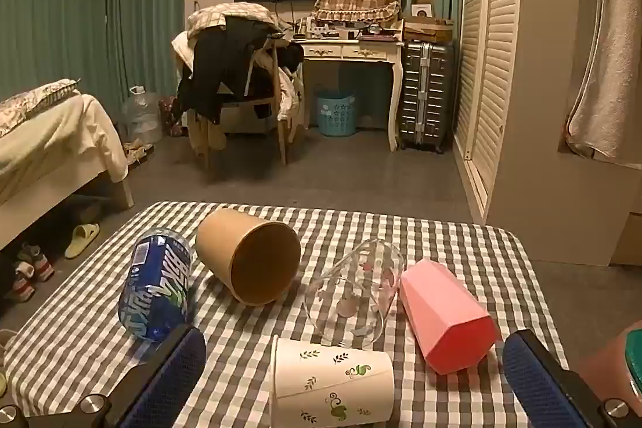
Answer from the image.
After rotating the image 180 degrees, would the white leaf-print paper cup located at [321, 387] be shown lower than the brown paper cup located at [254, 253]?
No
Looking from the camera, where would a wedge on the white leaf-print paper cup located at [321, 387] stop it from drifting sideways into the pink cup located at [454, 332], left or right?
Right
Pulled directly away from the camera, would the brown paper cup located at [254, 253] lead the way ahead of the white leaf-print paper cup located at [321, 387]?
Yes
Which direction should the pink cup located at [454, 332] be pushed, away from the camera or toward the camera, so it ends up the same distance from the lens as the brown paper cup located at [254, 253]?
Away from the camera
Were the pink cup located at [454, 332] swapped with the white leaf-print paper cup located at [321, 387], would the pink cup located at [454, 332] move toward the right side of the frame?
No
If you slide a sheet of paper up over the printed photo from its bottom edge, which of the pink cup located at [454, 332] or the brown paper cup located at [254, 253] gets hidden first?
The pink cup
